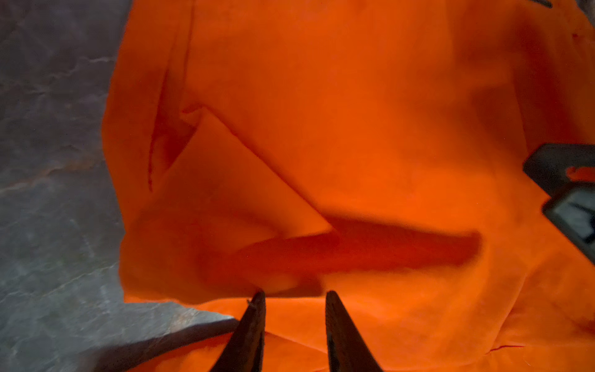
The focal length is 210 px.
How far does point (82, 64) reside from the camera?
107mm

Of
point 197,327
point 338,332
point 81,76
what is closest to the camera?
point 338,332

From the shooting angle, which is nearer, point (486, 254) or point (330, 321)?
point (330, 321)

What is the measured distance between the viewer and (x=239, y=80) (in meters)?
0.119

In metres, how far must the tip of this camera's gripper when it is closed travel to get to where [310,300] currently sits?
0.037

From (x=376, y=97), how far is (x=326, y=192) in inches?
2.48

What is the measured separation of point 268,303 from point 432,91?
0.159 metres

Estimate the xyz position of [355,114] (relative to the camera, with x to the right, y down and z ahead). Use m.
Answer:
(0.037, -0.040, 0.129)

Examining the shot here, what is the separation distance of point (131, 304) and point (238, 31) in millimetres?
158

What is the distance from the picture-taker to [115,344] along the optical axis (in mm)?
121

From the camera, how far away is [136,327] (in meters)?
0.122

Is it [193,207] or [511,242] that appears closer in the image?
[193,207]

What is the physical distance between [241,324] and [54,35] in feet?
0.512

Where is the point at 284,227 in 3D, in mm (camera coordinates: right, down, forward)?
(-6, 23, 123)

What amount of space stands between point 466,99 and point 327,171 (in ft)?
0.339

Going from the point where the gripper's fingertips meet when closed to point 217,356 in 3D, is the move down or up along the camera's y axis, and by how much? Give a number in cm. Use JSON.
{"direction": "down", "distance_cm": 4.5}

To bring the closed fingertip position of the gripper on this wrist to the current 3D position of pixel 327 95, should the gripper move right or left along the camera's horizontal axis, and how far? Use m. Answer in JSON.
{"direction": "right", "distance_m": 0.020}

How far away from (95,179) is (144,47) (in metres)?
0.071

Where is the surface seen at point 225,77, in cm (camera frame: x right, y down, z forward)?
(-3.9, -5.7, 11.8)

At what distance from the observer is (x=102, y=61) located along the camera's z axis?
0.355 ft

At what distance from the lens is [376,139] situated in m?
0.130

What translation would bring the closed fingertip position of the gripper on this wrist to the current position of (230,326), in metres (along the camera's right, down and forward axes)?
(-0.041, 0.034, 0.040)

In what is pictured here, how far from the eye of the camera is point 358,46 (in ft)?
0.417

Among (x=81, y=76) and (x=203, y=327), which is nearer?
(x=81, y=76)

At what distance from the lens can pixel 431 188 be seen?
135 mm

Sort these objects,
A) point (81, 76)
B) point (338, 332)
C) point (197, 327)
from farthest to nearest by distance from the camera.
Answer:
point (197, 327) > point (81, 76) > point (338, 332)

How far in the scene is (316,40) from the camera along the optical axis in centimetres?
12.3
